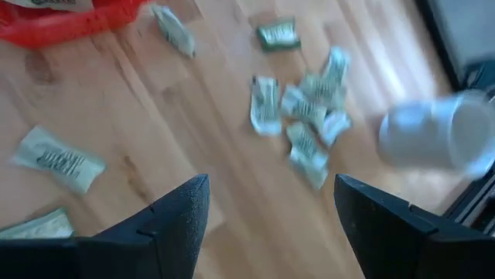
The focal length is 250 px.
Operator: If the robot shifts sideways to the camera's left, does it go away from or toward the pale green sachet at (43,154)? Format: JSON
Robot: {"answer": "toward"}
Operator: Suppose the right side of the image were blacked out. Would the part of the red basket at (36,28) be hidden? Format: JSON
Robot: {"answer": "no"}
